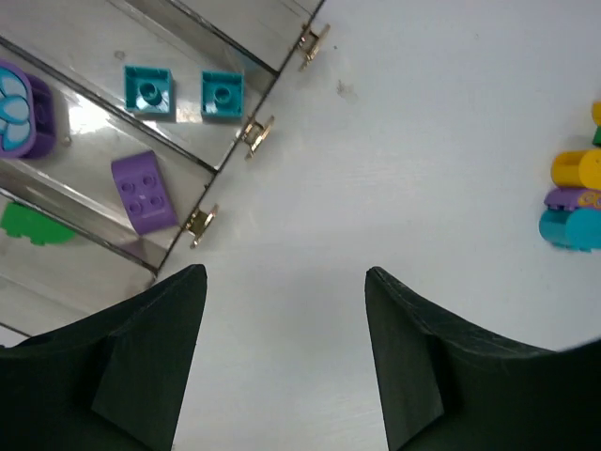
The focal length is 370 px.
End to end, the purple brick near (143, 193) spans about 6.0 cm.
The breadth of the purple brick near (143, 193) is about 3.4 cm.
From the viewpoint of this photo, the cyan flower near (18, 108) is 24.0 cm away.
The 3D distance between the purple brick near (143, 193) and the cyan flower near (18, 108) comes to 9.4 cm.
